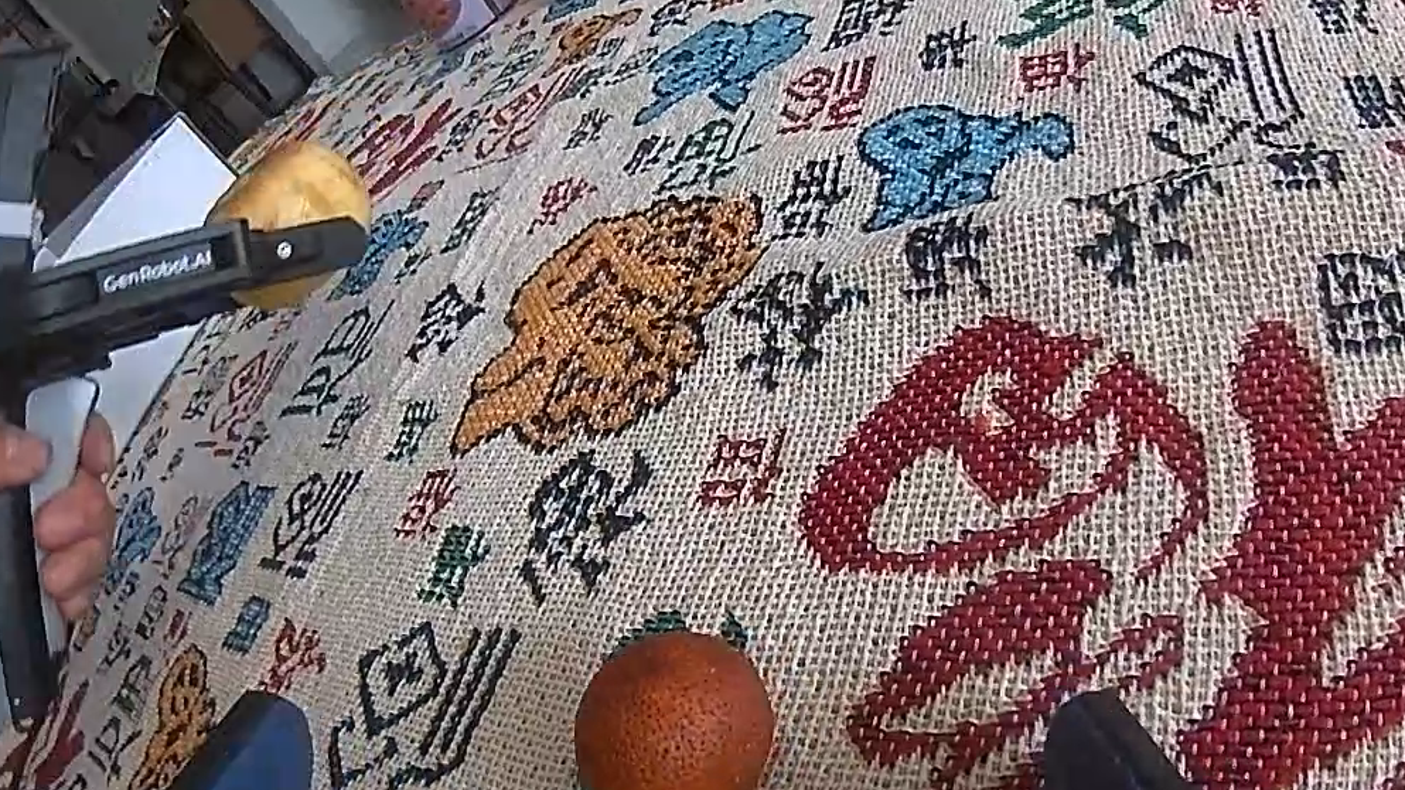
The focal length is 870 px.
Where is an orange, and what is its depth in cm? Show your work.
Position in the image: (671, 728)
Edge pixels: (583, 698), (764, 766)
Apparent size = √((764 − 583)² + (766 − 698)²) = 193 px
Physical size ≈ 2.9 cm
Distance from the camera = focal length × physical size ÷ apparent size = 870 × 2.9 ÷ 193 = 13.1 cm
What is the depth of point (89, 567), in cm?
22.7
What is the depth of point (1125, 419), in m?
0.138
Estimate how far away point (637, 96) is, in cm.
31.8
